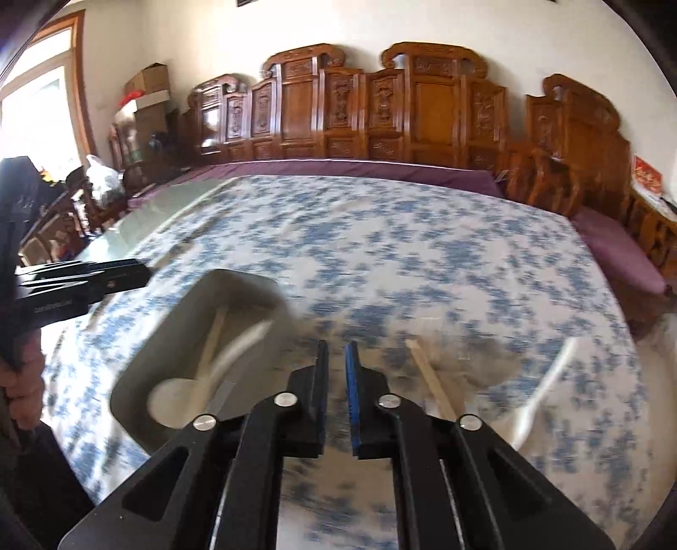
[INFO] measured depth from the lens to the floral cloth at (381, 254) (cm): 37.6
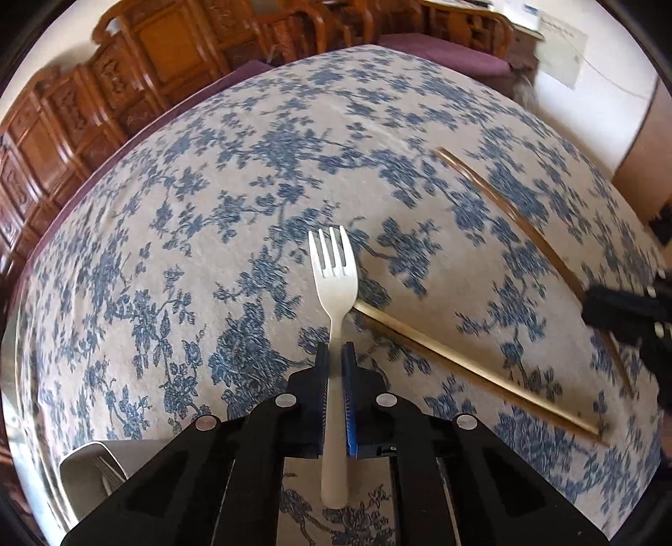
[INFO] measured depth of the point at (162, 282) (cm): 17.1
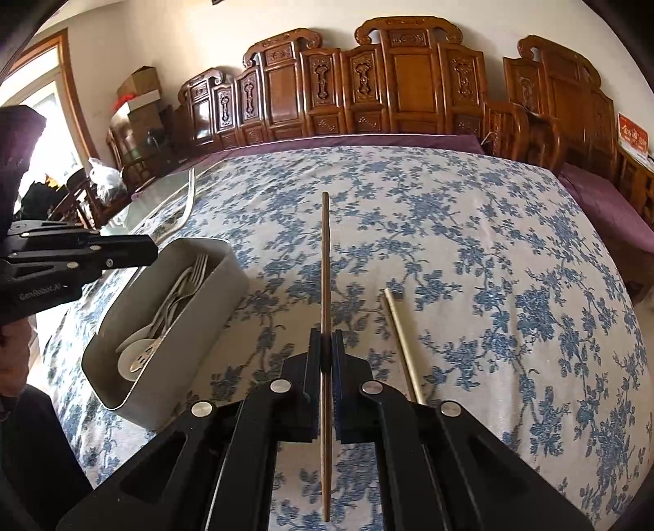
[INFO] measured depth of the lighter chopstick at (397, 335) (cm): 20.1
